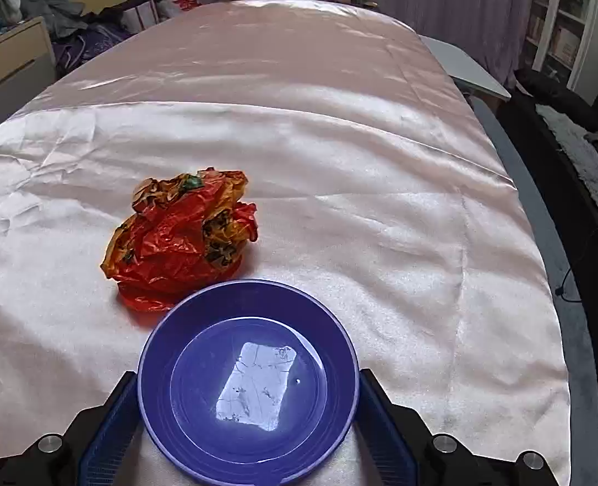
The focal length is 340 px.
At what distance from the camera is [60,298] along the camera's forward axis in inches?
5.21

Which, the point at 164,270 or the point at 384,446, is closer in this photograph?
the point at 384,446

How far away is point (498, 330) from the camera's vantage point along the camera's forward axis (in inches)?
5.55

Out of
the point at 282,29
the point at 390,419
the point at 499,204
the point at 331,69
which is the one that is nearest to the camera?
the point at 390,419

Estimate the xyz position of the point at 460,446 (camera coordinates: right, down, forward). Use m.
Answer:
(0.045, 0.050, 0.069)

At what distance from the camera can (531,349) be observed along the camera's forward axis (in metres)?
0.135

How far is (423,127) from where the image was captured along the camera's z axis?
260 millimetres

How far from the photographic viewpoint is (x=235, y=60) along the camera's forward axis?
1.131 feet

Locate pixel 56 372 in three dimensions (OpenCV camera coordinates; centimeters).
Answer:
(-10.1, 5.2, 10.8)

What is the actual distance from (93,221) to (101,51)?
1.712m

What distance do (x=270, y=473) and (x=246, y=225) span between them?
9.3 centimetres

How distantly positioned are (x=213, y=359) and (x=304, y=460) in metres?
0.052

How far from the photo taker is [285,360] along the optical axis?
123 mm

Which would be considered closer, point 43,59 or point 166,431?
point 166,431

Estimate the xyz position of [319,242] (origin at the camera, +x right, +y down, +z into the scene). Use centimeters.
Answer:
(1.0, 0.0, 16.6)

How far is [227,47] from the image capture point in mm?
389

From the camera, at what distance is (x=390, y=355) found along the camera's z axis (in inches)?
5.10

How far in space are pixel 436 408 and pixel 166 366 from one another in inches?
4.21

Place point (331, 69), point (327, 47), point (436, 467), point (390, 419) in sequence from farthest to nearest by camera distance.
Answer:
point (327, 47)
point (331, 69)
point (390, 419)
point (436, 467)

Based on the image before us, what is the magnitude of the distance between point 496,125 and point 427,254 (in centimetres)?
148.5

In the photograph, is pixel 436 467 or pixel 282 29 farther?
pixel 282 29

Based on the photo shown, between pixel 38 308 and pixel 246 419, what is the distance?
115 millimetres

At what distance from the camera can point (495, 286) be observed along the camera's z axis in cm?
15.8
